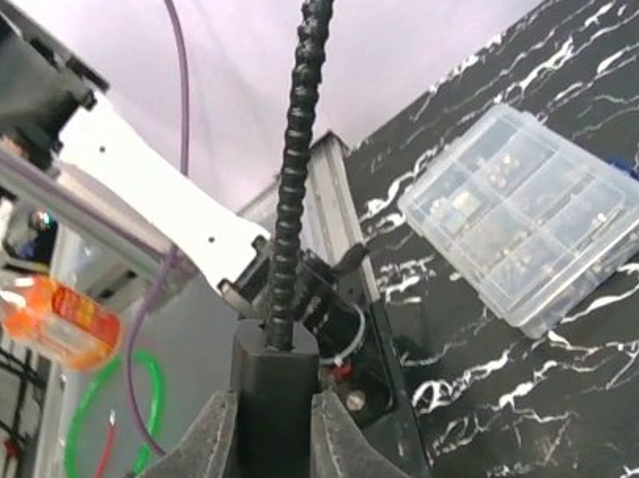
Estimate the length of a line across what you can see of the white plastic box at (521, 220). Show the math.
Physical span ≈ 13.2 cm
Edges: (465, 275), (590, 154)
Span in pixels = √((590 - 465)² + (275 - 154)²) = 174 px
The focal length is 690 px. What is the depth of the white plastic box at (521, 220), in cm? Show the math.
Distance = focal length · physical span / span in pixels = 690 · 13.2 / 174 = 52.3 cm
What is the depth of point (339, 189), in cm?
80.8
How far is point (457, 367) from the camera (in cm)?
56.5
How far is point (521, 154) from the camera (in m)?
0.576
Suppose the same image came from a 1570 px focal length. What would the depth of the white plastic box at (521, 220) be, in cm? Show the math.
Distance = focal length · physical span / span in pixels = 1570 · 13.2 / 174 = 119.1 cm
